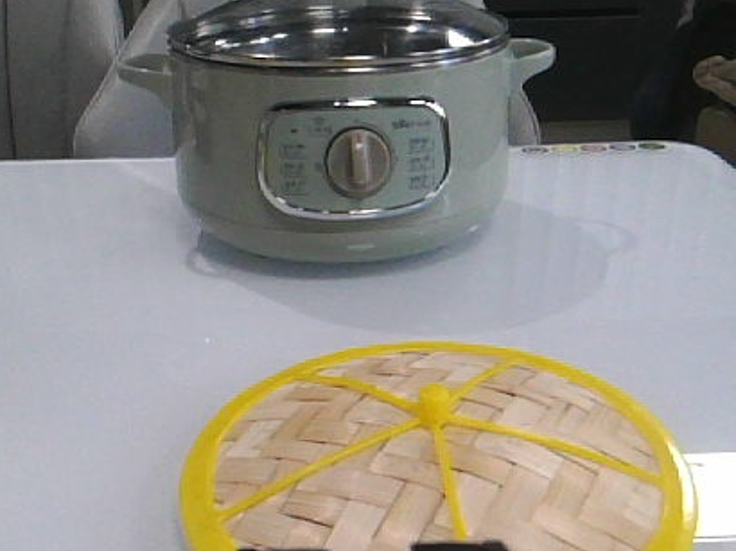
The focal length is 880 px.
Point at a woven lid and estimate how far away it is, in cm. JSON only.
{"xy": [368, 453], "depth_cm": 36.7}
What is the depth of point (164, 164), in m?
0.846
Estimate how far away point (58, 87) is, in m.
1.427
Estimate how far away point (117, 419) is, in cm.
46.0
